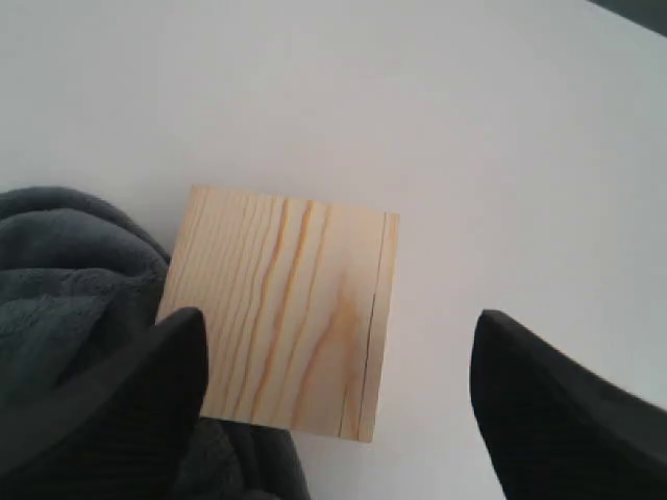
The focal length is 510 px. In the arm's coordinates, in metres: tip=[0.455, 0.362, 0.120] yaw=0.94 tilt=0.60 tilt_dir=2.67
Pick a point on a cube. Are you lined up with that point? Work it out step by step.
Cube: at (282, 310)
Where the gripper would land if lowered straight down: (347, 369)
Error right in the picture ≈ -0.021 m
Error up in the picture ≈ 0.018 m
Picture right, in the arm's axes = (cos(yaw), sin(yaw)) = (cos(0.94), sin(0.94)) = (0.590, 0.808)
Picture up, in the arm's axes = (-sin(yaw), cos(yaw)) = (-0.808, 0.590)
Move = error right × picture right + error up × picture up = -0.021 × (0.590, 0.808) + 0.018 × (-0.808, 0.590) = (-0.027, -0.006) m
Target = tip + move = (0.455, 0.362) + (-0.027, -0.006) = (0.428, 0.356) m
Length of the move = √((-0.027)² + (-0.006)²) = 0.028 m
Lined up (within 0.02 m)? 0.028 ≥ 0.02, so no
